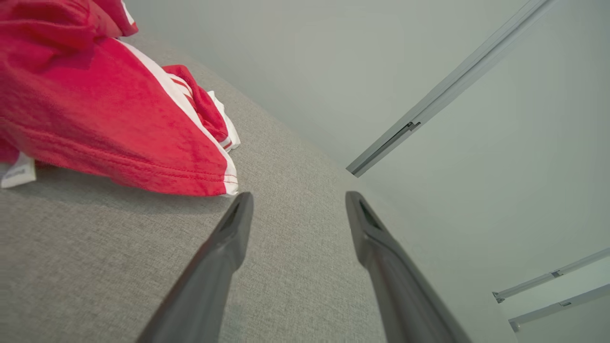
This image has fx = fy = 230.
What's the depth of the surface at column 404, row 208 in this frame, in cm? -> 77.2 centimetres.
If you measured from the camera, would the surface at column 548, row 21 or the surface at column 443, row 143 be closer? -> The surface at column 548, row 21.
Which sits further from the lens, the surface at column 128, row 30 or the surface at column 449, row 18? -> The surface at column 449, row 18.
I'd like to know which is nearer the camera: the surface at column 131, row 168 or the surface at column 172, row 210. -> The surface at column 131, row 168.
